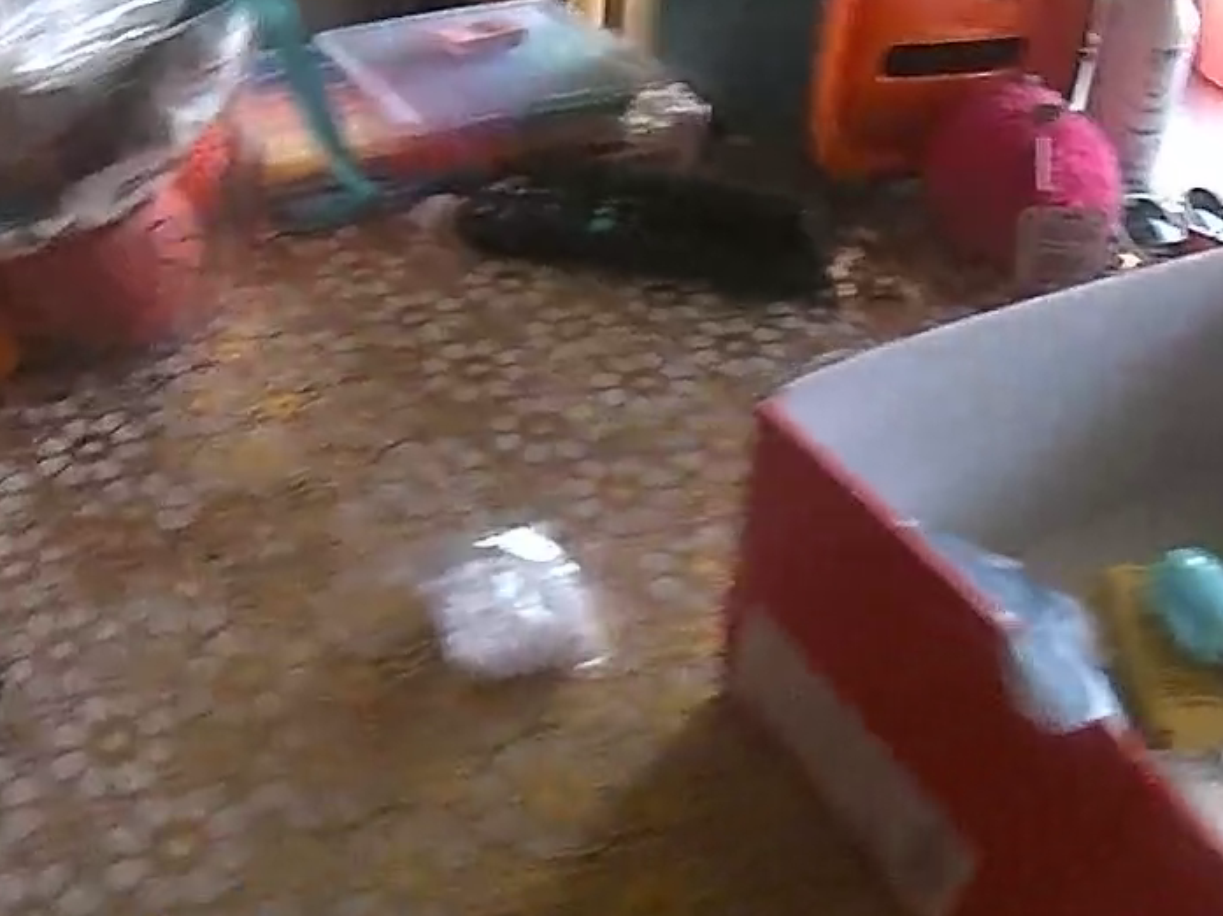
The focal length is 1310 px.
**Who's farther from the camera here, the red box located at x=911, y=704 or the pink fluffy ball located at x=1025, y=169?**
The pink fluffy ball.

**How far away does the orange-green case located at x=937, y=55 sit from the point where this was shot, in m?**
Approx. 0.568 meters.

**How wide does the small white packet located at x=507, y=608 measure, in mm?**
Approx. 51 millimeters.

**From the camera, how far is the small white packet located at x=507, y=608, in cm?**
Approx. 39.3 centimeters.

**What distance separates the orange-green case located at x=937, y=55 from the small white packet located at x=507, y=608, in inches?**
Approx. 14.9 inches.

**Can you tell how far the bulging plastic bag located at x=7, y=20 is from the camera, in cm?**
Approx. 36.5 centimeters.

